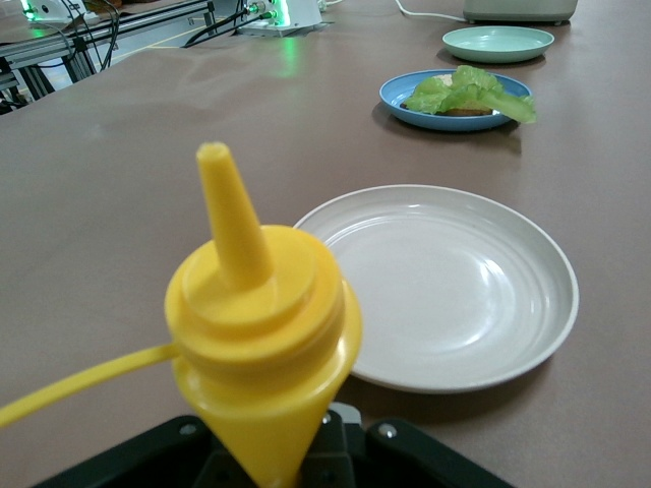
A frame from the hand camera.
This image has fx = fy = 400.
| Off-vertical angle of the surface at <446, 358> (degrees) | 73° |
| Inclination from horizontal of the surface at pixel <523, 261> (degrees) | 22° |
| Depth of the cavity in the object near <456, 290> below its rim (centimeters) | 2.4cm |
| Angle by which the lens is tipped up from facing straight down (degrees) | 51° |
